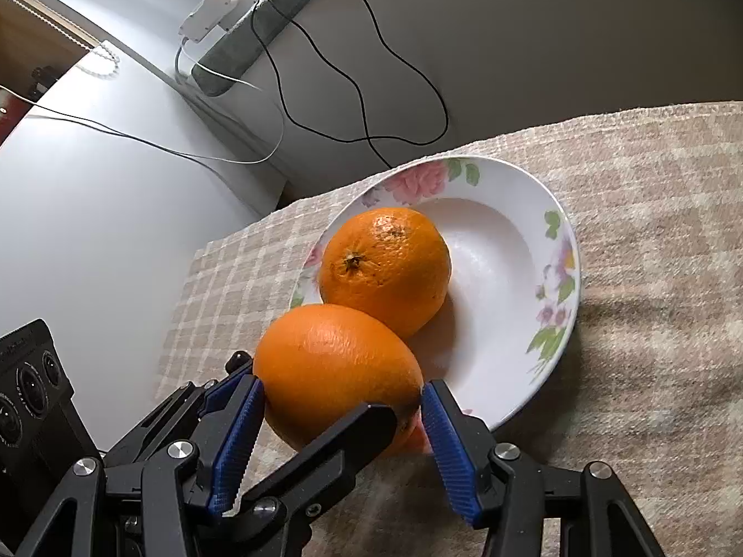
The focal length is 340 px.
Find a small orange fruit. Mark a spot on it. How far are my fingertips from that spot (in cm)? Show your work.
Where the fingertips would meet: pixel (342, 392), depth ≈ 12.9 cm
Small orange fruit: pixel (387, 259), depth ≈ 15.5 cm
Forward = object depth − fingertip depth = 15.5 − 12.9 = 2.6 cm
Right of the fingertips ≈ 2.1 cm
Down from the fingertips ≈ -5.4 cm
Total distance = √(forward² + right² + down²) = √(2.6² + 2.1² + (-5.4)²) = 6.4 cm
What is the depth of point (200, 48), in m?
0.462
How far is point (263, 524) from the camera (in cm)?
7.2
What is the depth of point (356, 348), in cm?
11.7
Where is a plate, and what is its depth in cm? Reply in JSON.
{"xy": [498, 336], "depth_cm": 15.4}
